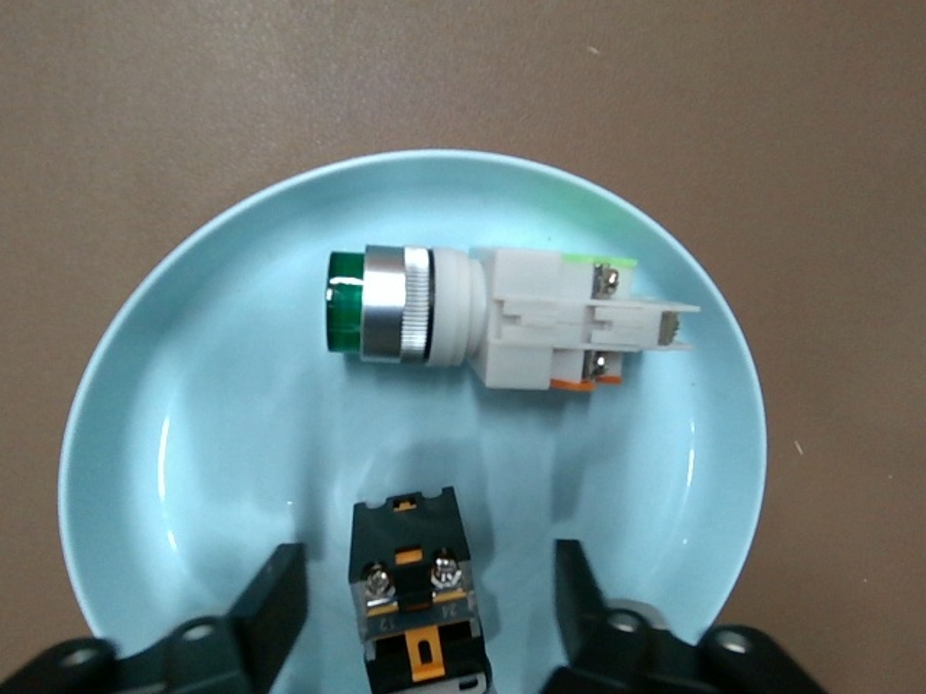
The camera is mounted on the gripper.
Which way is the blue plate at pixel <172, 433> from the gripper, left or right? Easy: left.
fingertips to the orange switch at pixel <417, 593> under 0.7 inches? No.
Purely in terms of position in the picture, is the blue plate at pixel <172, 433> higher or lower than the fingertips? The blue plate at pixel <172, 433> is higher in the picture.
